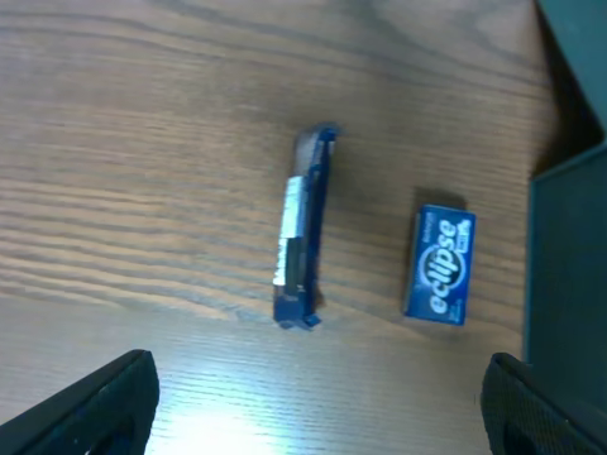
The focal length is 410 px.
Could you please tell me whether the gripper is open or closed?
The gripper is open.
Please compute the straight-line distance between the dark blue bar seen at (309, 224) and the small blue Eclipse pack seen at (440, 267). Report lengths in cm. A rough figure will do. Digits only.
9
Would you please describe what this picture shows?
Two dark, rounded gripper fingertips reach in at the bottom of a view of a wood-grain surface holding a slim dark blue wrapped item and a small blue pack, with part of a dark green object along the right edge.
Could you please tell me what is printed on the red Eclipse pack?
The Eclipse pack is blue, not red; it says "eclipse".
